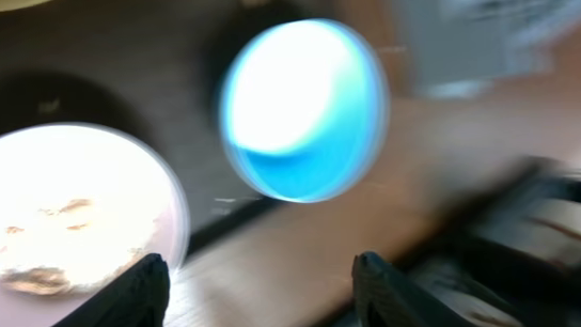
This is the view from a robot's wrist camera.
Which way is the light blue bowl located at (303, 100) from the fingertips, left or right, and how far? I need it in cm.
3.6 cm to the right
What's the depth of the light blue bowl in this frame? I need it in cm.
27.1 cm
